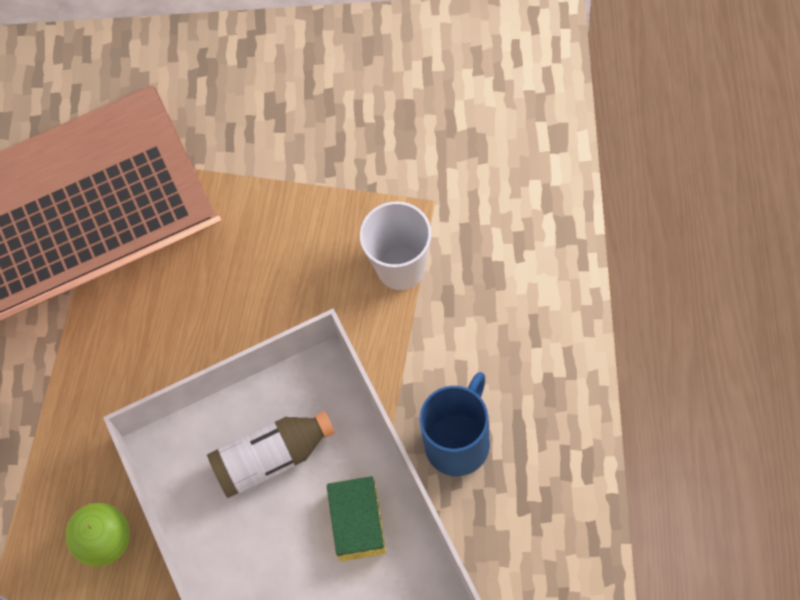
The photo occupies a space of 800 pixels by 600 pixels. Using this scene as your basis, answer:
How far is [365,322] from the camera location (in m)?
1.956

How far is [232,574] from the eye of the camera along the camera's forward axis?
6.054 feet

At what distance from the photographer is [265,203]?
202.7 cm

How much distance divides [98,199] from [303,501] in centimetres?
48.7

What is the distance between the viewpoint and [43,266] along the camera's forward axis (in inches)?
78.79

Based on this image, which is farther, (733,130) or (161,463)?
(733,130)

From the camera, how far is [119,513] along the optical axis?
1838mm

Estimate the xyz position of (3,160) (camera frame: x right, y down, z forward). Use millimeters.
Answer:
(-519, -183, 2063)

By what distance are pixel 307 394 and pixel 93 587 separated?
34.0cm

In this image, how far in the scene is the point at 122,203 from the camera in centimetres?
202.7

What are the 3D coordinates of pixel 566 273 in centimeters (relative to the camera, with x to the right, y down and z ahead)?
(20.7, -3.3, 196.3)

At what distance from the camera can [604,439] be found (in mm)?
1879

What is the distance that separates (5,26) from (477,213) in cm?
70.8

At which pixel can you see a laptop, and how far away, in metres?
(94,199), 2.031 metres

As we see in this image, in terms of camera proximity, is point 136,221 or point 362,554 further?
point 136,221

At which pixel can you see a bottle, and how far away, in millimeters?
[267, 451], 1839 millimeters

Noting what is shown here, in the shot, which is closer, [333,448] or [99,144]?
[333,448]

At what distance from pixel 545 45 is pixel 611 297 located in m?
0.854

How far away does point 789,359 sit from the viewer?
2783 millimetres
